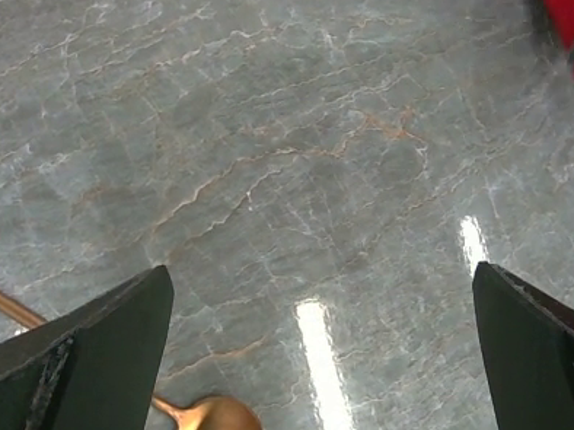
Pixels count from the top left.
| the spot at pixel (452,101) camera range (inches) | 16.2 |
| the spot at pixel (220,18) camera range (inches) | 14.6 |
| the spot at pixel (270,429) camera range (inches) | 13.5 |
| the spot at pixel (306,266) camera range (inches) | 14.3 |
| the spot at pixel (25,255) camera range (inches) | 12.7 |
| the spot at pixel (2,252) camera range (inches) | 12.6 |
